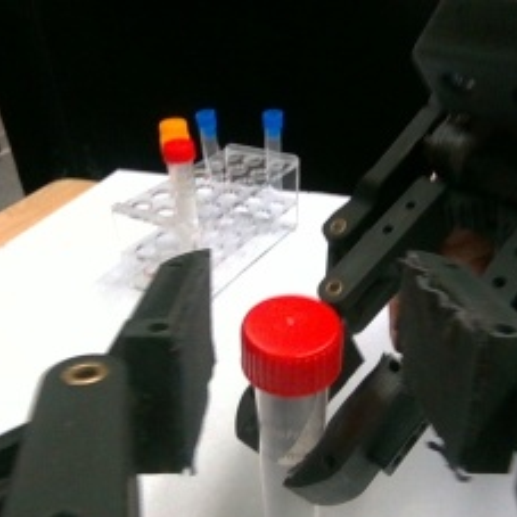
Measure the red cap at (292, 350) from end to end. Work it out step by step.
Physical size ≈ 2.2 cm
Edges: (292, 297), (292, 395)
Size in the image = 395 - 297 = 98 px
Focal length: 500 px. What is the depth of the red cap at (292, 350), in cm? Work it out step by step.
Distance from the camera = focal length · physical size / size in the image = 500 · 2.2 / 98 = 11.2 cm
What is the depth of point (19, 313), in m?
0.387
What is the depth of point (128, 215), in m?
0.375
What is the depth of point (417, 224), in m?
0.151
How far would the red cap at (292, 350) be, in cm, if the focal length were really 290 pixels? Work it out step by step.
Distance from the camera = focal length · physical size / size in the image = 290 · 2.2 / 98 = 6.5 cm
